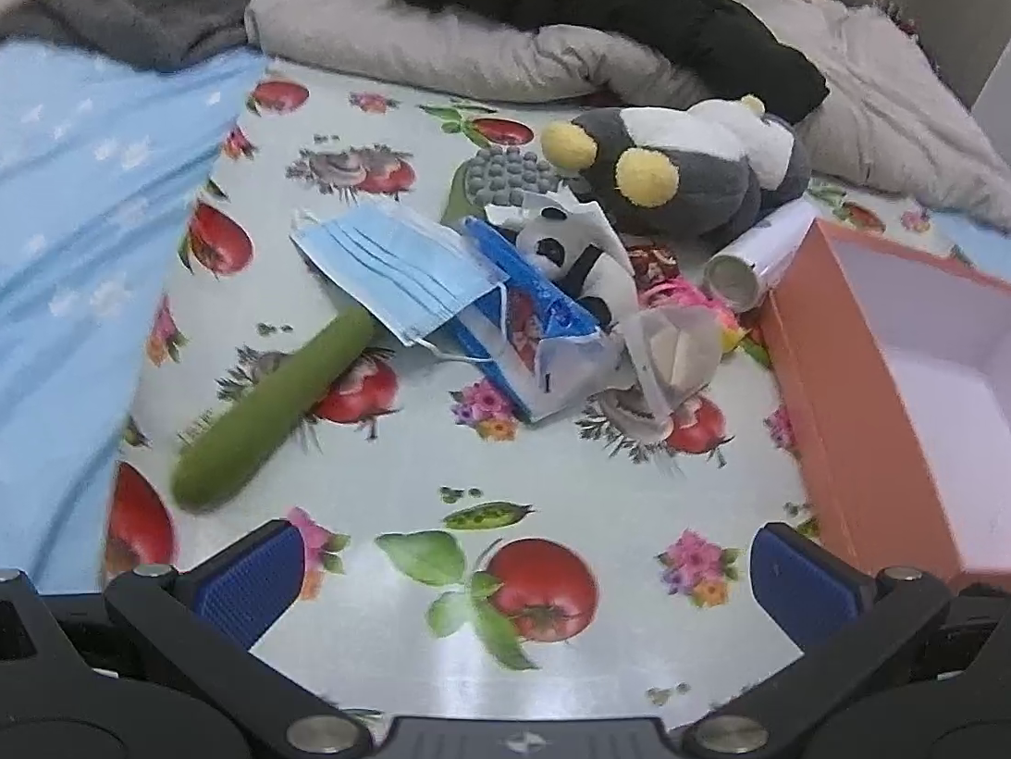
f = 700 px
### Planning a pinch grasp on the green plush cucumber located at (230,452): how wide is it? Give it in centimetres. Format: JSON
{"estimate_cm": 3.7}

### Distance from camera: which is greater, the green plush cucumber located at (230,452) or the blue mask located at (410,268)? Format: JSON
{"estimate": "blue mask"}

